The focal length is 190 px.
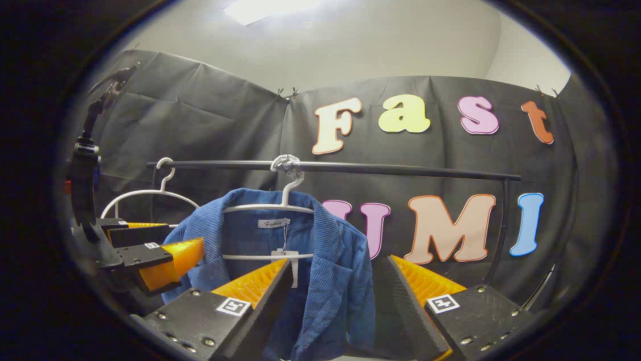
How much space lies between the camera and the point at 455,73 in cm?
66.2

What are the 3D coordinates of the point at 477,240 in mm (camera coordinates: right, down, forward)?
(594, 259, 460)

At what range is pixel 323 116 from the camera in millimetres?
976

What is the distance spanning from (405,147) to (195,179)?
969mm

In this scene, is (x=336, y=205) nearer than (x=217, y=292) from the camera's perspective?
No

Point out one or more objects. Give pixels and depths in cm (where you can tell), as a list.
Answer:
- blue jacket [329,286]: 25.3 cm
- white hanger [268,208]
- black rail [371,168]: 29.2 cm

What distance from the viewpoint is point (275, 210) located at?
294mm

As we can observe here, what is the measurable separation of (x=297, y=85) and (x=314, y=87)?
0.544 ft

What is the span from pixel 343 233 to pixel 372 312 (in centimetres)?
27.5

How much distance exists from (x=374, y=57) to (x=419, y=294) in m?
1.354

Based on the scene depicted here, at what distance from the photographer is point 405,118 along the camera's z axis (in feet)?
2.421

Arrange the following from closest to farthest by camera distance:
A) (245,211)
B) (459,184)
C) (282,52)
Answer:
(245,211), (459,184), (282,52)

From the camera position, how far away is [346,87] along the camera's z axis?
0.970m

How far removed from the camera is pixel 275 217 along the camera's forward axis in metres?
0.294

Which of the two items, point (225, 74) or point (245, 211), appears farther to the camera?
point (225, 74)

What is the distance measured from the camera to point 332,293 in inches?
9.92

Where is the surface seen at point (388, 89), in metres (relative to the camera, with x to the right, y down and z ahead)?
(0.357, -0.566, 0.824)

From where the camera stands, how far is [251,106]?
907 mm
